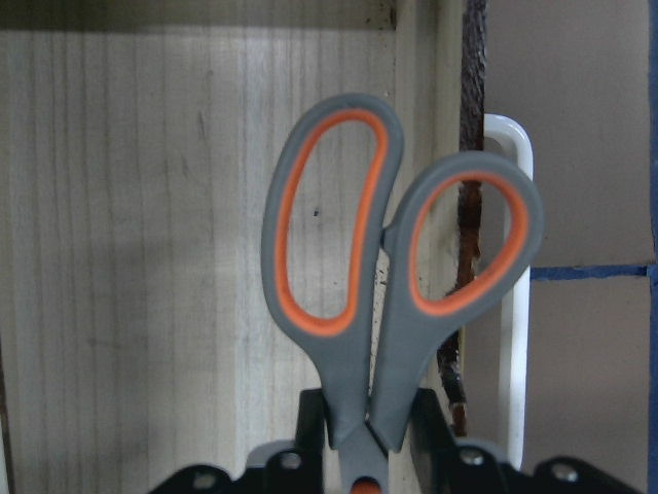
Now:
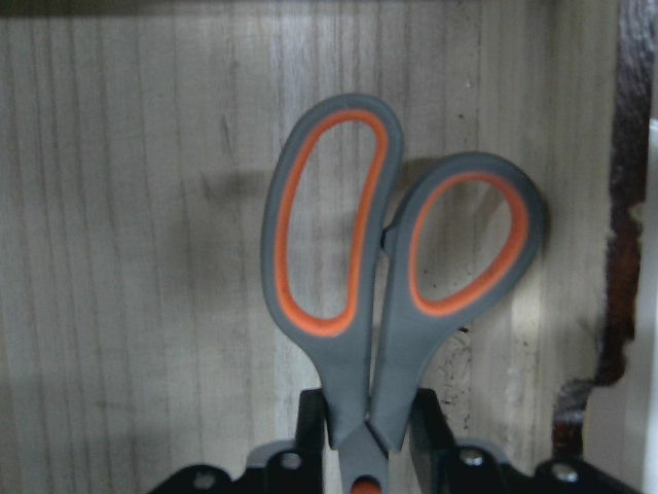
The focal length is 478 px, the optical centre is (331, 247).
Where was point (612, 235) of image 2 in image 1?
[462, 185]
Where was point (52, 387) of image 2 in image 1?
[51, 327]
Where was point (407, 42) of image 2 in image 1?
[341, 61]
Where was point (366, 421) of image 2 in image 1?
moved
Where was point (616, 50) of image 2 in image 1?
[461, 64]
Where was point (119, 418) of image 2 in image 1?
[106, 353]
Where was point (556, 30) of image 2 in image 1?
[436, 53]
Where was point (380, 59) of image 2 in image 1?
[321, 73]
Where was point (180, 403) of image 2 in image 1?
[157, 341]
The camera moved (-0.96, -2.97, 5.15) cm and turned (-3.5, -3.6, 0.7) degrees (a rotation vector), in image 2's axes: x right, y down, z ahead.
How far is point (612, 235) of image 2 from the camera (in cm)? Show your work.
Same point in image 1: (462, 185)
Lens distortion: small
With the camera's turn undone = (462, 185) rotated by (3.5, 3.6, -0.7) degrees = (495, 152)
Disparity in x = 495 − 612 = -117 px
Pixels from centre = 495 − 331 = 164 px
Depth = (focal length × move right − pixels from centre × move ahead) / disparity = (478 × (-0.96) − 164 × 5.15) / (-117) = (-458.88 − 844.6) / (-117) = -1303.48 / (-117) = 11.1 cm
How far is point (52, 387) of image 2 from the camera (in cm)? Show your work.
Same point in image 1: (51, 327)
Lens distortion: small
With the camera's turn undone = (51, 327) rotated by (3.5, 3.6, -0.7) degrees = (93, 298)
Disparity in y = 298 − 387 = -89 px
Pixels from centre = 298 − 247 = 51 px
Depth = (focal length × move down − pixels from centre × move ahead) / disparity = (478 × (-2.97) − 51 × 5.15) / (-89) = (-1419.66 − 262.65) / (-89) = -1682.31 / (-89) = 18.9 cm
